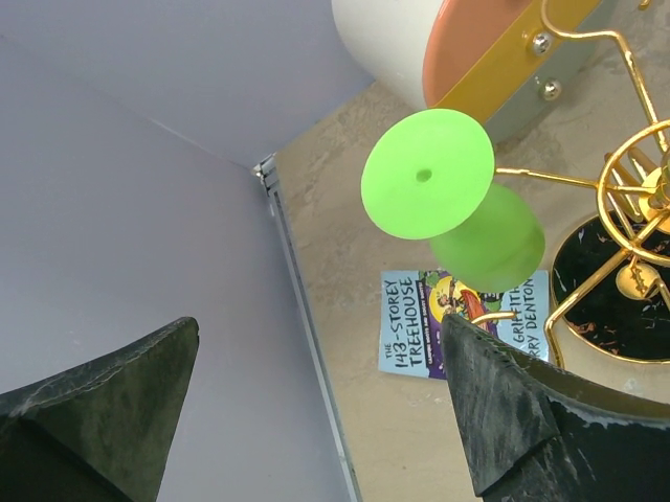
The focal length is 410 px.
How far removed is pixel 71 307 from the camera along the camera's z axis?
15.13 inches

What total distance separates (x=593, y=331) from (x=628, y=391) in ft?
0.21

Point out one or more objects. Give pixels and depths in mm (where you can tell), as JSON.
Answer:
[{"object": "green wine glass", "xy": [428, 173]}, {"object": "Treehouse book", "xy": [419, 335], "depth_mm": 503}, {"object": "wine glass rack", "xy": [628, 188]}]

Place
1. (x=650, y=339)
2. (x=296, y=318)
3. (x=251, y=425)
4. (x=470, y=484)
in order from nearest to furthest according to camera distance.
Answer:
(x=650, y=339), (x=470, y=484), (x=251, y=425), (x=296, y=318)

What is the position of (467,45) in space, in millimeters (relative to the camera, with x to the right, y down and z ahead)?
(109, -179, 345)

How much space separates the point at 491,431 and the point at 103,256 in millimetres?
450

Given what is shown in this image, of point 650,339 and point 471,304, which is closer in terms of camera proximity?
point 650,339

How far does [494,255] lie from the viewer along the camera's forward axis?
28.0cm

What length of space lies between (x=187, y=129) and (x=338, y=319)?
1.269 ft

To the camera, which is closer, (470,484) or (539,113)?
(470,484)

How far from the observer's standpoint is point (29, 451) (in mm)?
67

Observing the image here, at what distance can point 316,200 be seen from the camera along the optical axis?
2.192 ft

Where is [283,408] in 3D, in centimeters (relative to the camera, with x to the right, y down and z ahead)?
(-7.8, 21.0, 55.5)

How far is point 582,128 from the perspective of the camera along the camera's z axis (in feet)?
1.53

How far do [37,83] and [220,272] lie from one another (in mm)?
312

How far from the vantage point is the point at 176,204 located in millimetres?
573

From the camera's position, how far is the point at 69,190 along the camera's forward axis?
441 mm

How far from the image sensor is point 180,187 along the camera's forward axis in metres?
0.60
